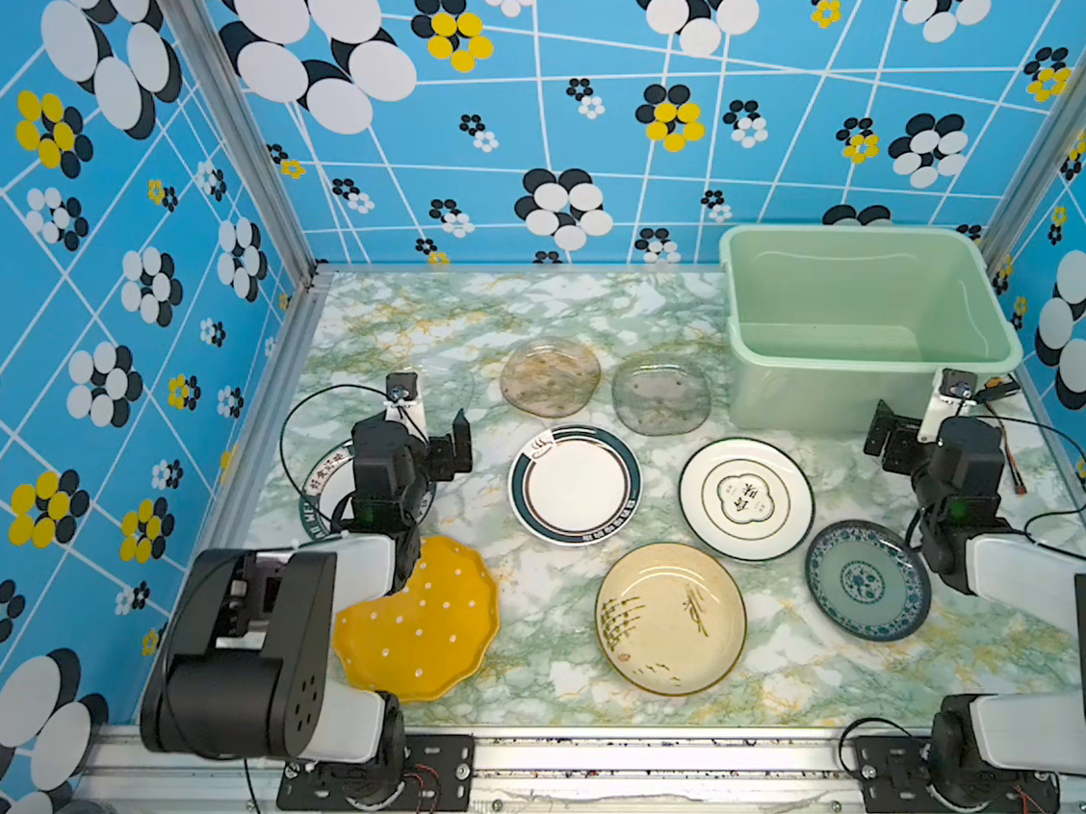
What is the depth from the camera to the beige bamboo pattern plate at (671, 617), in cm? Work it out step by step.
Opposite edges: (595, 617), (747, 617)
True size ≈ 17.9 cm
Apparent size = 747 − 595 = 152 px
Focal length ≈ 710 px
Distance from the camera = focal length × true size / apparent size = 710 × 17.9 / 152 = 83.6 cm
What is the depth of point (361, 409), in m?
1.05
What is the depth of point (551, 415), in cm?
103.1
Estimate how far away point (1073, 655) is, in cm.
83.0
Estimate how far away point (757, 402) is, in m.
0.99
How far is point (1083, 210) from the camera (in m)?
1.02
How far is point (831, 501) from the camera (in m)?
0.96
